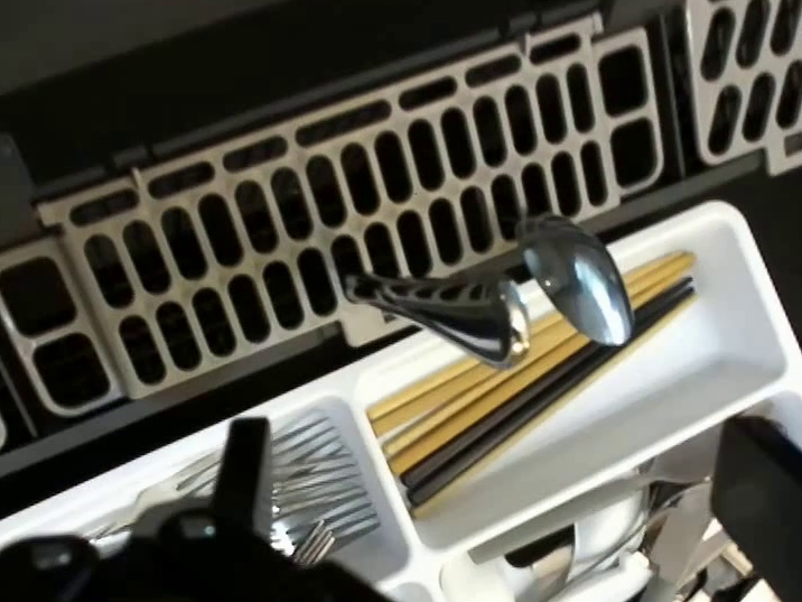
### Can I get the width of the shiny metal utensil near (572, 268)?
About 2.2 cm.

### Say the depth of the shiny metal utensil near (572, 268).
About 25.4 cm.

